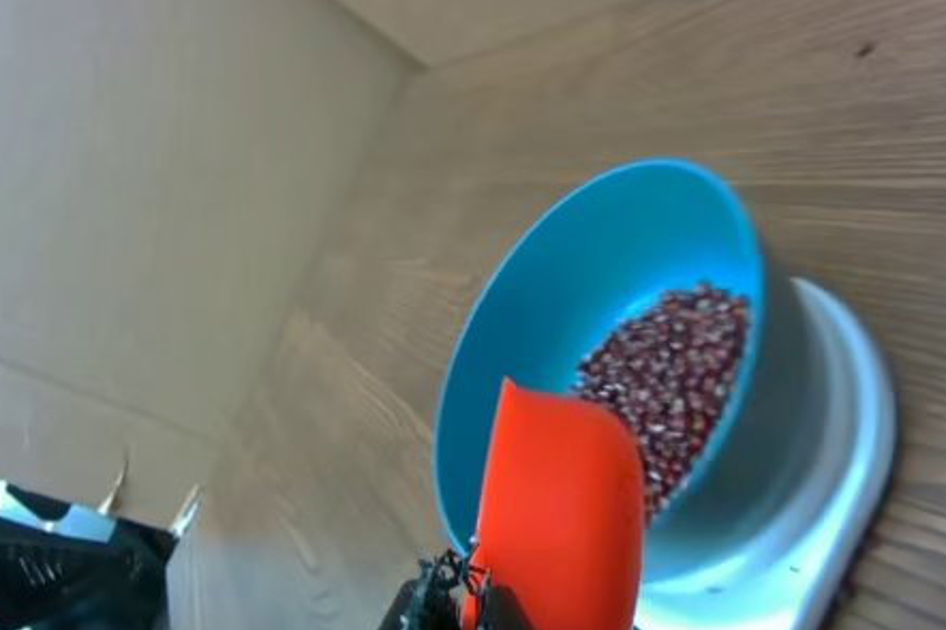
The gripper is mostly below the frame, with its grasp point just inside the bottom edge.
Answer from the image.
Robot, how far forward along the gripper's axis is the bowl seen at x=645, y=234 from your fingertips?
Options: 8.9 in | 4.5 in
8.9 in
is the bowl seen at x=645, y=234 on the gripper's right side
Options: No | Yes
Yes
